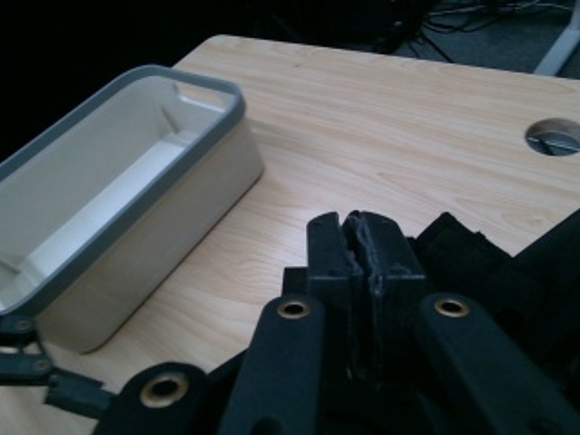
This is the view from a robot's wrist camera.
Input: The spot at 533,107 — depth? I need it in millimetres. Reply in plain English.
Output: The spot at 533,107 has a depth from the camera of 358 mm.
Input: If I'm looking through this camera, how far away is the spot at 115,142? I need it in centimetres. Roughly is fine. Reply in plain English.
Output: In camera coordinates, the spot at 115,142 has a depth of 46 cm.
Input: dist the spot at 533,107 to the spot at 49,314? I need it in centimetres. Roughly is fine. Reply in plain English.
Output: A string stretched from the spot at 533,107 to the spot at 49,314 would measure 44 cm.
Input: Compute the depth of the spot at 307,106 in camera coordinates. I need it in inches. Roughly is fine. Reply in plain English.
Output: The distance between the lens and the spot at 307,106 is 18 in.
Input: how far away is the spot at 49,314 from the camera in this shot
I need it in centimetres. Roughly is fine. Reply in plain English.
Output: The range from the camera to the spot at 49,314 is 29 cm.
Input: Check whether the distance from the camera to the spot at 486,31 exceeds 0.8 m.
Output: Yes.
